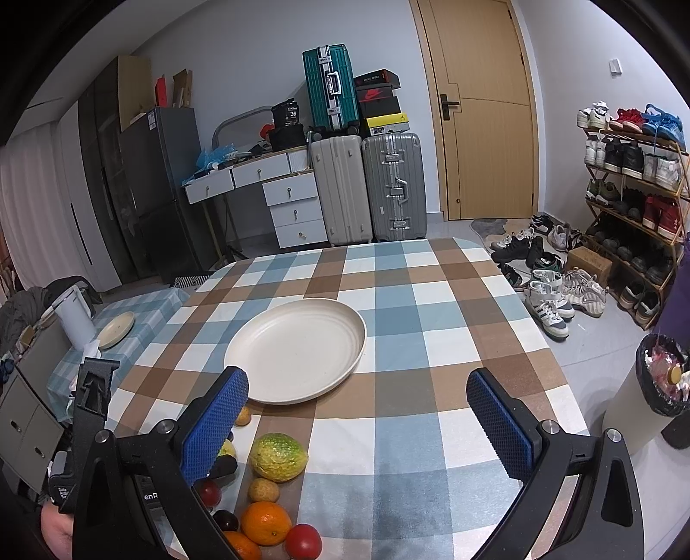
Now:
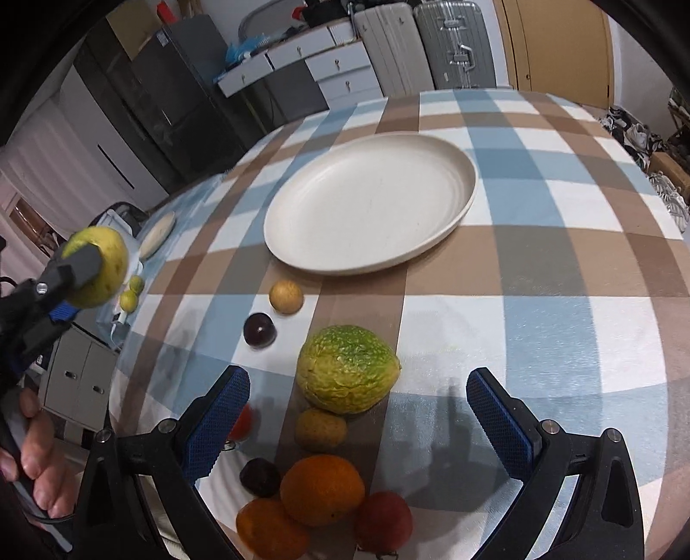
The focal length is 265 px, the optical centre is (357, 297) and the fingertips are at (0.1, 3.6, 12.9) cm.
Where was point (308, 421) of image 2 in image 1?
[256, 484]
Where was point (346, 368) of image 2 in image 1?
[278, 454]
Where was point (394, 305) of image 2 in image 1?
[307, 424]
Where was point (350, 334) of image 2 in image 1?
[280, 437]
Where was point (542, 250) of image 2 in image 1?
[407, 386]
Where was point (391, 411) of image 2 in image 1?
[305, 482]
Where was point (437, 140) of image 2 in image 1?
[345, 307]
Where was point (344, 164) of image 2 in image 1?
[280, 321]
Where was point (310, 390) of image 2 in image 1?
[258, 465]
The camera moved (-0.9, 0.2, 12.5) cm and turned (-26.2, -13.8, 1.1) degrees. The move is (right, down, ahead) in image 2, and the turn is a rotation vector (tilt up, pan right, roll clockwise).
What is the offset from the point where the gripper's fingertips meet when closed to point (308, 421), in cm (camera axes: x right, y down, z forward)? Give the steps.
Match in image 1: (256, 484)
Lens distortion: too large to triangulate
Depth ≈ 13.7 cm
Right of the camera ≈ -2.8 cm
Down from the camera ≈ 7.1 cm
Offset = (right, down, depth) − fingertips = (-2.8, 7.1, 13.7) − (0.1, 3.6, 12.9) = (-2.9, 3.5, 0.8) cm
Between the fingers? no
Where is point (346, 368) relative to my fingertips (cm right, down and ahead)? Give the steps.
Match in image 1: (278, 454)
Lens distortion: too large to triangulate
Depth ≈ 12.8 cm
Right of the camera = (x − centre x) × depth ÷ focal length = (346 − 357) × 12.8 ÷ 265 = -0.5 cm
Down from the camera = (y − centre y) × depth ÷ focal length = (368 − 297) × 12.8 ÷ 265 = 3.4 cm
Offset = (right, down, depth) − fingertips = (-0.5, 3.4, 12.8) − (0.1, 3.6, 12.9) = (-0.6, -0.2, -0.1) cm
Between the fingers? yes
